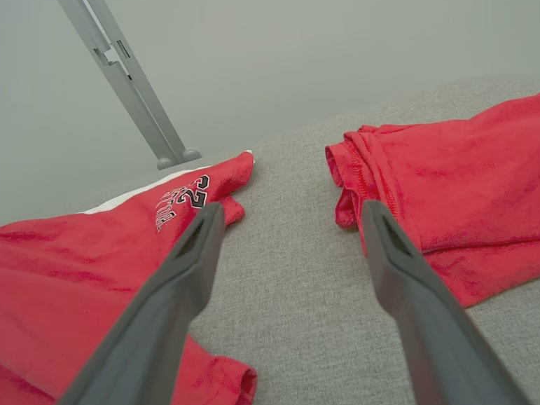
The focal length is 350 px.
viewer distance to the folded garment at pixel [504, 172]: 22.2 centimeters
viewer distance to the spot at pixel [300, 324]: 22.5 centimeters
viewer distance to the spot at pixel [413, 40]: 68.1 centimeters
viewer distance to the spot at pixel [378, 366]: 19.3 centimeters
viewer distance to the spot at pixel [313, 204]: 30.5 centimeters
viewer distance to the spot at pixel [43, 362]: 19.9 centimeters
